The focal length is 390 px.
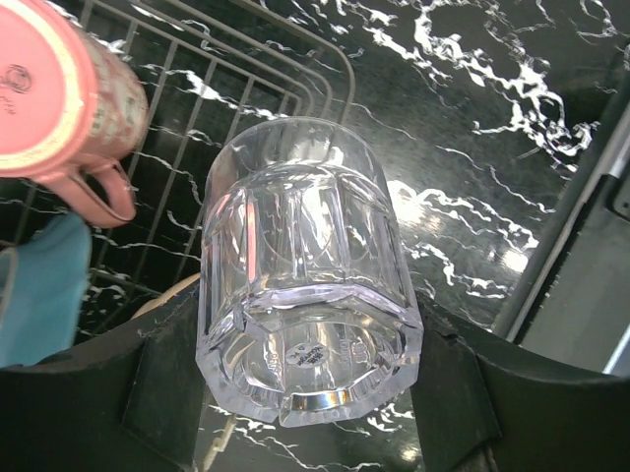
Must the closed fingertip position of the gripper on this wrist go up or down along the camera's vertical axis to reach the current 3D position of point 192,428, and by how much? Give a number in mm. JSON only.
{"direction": "down", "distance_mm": 33}

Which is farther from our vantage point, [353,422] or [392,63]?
[353,422]

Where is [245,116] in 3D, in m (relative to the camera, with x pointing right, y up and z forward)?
(-0.059, 0.103, 0.322)

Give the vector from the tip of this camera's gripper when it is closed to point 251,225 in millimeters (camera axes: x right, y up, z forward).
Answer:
(-17, 23, -40)

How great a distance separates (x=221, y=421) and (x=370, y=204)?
0.333m

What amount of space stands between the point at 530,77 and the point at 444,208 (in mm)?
148

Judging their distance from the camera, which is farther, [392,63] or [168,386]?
[392,63]

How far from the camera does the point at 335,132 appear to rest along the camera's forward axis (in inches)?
5.53

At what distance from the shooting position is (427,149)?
35.6 cm

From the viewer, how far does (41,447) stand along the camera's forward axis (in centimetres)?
5.2

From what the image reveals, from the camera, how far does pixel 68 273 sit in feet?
0.633

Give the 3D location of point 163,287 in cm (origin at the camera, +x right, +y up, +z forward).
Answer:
(-13.5, -4.2, 33.8)

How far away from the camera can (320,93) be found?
32.9 cm

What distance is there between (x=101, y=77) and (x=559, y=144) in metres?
0.399

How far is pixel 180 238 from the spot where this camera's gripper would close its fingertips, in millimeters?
217

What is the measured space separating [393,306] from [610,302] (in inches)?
17.86

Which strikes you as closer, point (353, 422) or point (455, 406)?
point (455, 406)

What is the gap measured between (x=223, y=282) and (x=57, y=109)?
14.0 centimetres

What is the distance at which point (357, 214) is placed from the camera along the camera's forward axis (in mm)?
115

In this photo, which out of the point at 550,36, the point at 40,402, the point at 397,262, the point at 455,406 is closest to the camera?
the point at 40,402

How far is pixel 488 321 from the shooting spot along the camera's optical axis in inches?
15.96

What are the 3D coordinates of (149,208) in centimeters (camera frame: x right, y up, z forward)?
(-14.1, 2.6, 32.2)

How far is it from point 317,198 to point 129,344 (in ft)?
0.202

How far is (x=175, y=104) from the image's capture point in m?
0.310

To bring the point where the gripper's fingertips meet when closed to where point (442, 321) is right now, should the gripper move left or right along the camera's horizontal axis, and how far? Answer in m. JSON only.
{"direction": "right", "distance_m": 0.035}

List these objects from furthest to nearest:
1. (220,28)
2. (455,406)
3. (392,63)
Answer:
(392,63) > (220,28) > (455,406)

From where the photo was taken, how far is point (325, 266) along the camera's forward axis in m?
0.098
